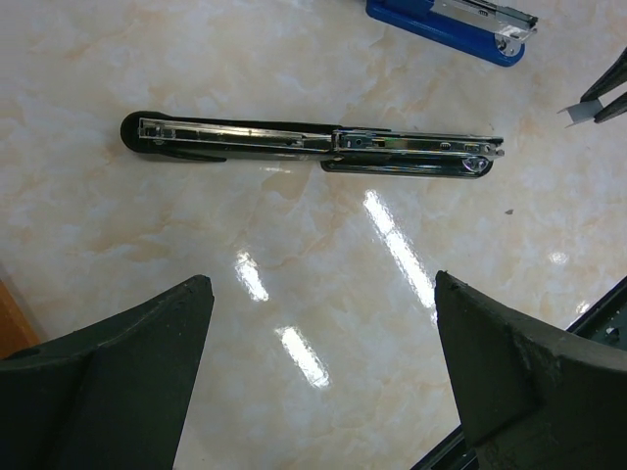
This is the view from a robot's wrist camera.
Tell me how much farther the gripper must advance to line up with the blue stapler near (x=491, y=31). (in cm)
26.4 cm

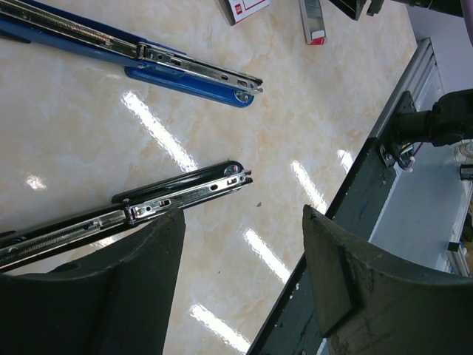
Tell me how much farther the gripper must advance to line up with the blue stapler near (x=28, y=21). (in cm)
12.8 cm

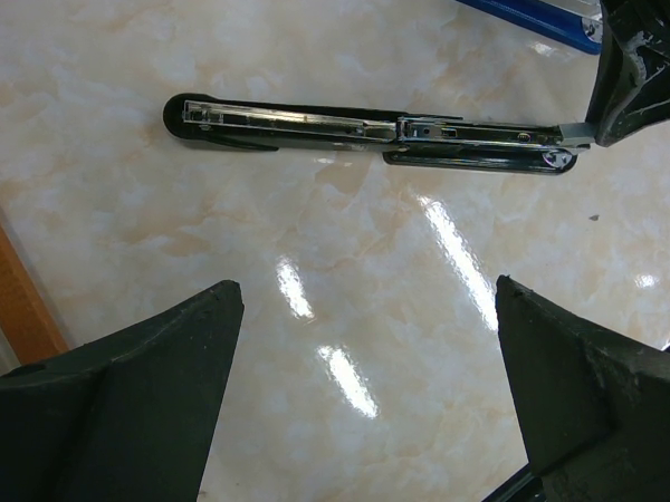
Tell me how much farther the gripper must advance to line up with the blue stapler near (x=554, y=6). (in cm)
26.5 cm

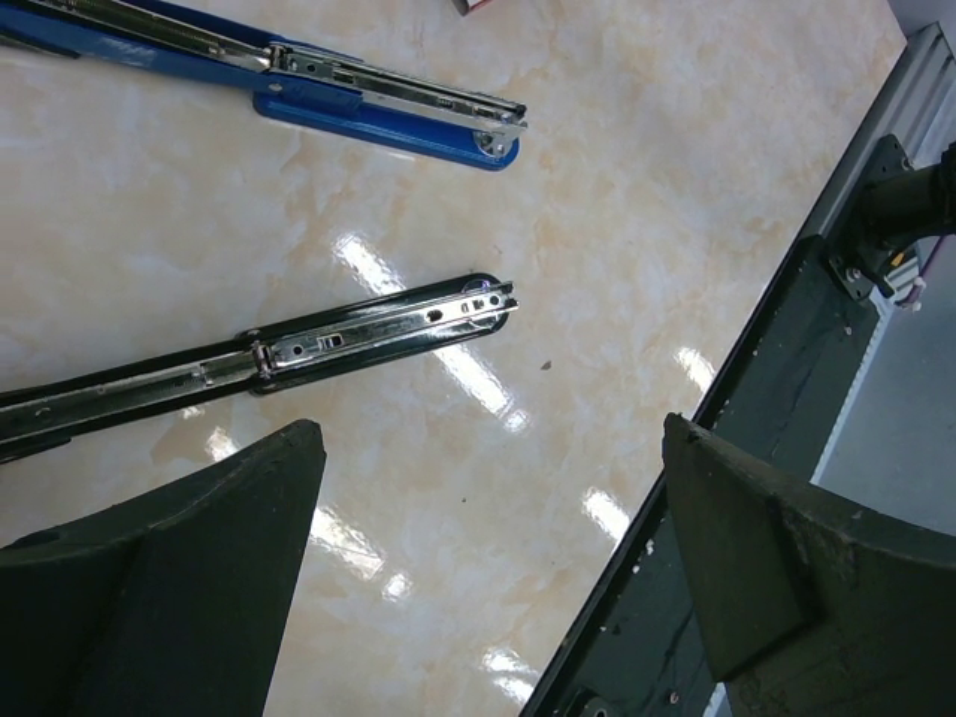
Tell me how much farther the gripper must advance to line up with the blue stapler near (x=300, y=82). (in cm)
19.6 cm

